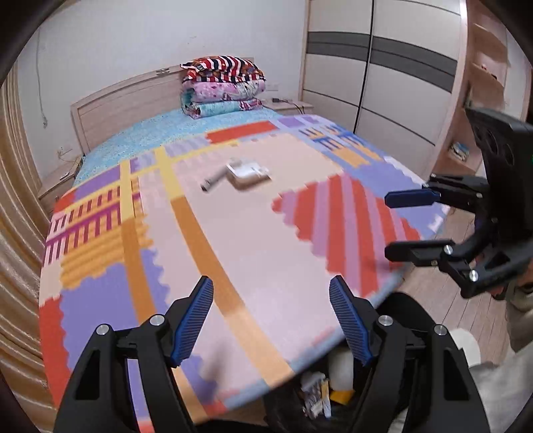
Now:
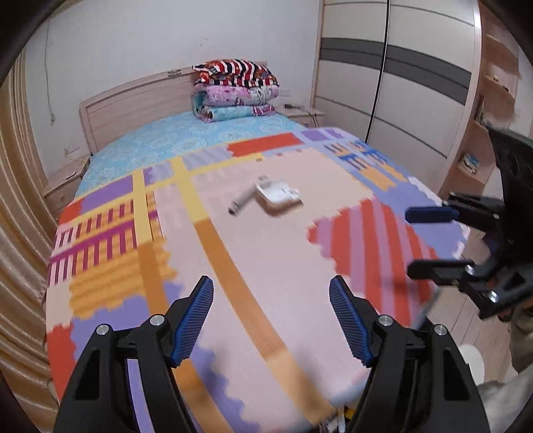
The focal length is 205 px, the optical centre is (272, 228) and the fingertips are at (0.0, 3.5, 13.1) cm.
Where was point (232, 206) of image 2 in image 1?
[204, 184]
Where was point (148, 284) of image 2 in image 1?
[128, 254]
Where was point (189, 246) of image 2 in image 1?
[165, 219]
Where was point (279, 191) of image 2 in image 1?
[249, 169]
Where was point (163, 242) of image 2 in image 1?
[143, 218]
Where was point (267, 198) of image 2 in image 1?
[236, 174]
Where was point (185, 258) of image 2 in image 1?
[160, 230]
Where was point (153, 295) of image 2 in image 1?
[131, 261]
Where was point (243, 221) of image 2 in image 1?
[215, 197]
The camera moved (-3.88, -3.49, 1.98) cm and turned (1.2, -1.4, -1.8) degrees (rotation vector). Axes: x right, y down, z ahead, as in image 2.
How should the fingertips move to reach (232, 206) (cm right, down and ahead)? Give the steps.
In image 1: (204, 184)
Lens distortion: too large to triangulate
Estimated depth ≈ 28.7 cm
Right of the camera ≈ -5.8 cm
Down from the camera ≈ -3.1 cm
From the fingertips = (right, down, depth) − fingertips = (-5.8, -3.1, 28.7) − (0.0, 3.5, 13.1) = (-5.8, -6.6, 15.6) cm
Would closing now pinch that exact spot? no
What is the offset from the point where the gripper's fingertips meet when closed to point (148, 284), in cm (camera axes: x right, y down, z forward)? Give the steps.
In image 1: (128, 254)
Lens distortion: too large to triangulate
Estimated depth ≈ 20.3 cm
Right of the camera ≈ -14.7 cm
Down from the camera ≈ 6.7 cm
From the fingertips = (right, down, depth) − fingertips = (-14.7, 6.7, 20.3) − (0.0, 3.5, 13.1) = (-14.7, 3.2, 7.2) cm
Would closing now pinch that exact spot? no
